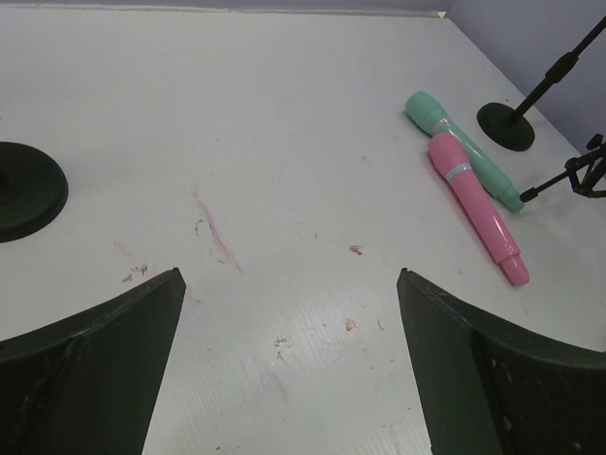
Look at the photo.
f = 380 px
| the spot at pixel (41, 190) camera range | 36 cm |
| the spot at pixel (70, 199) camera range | 38 cm |
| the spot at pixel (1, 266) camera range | 33 cm |
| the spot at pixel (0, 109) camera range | 41 cm |
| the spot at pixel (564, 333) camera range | 46 cm |
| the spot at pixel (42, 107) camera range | 43 cm |
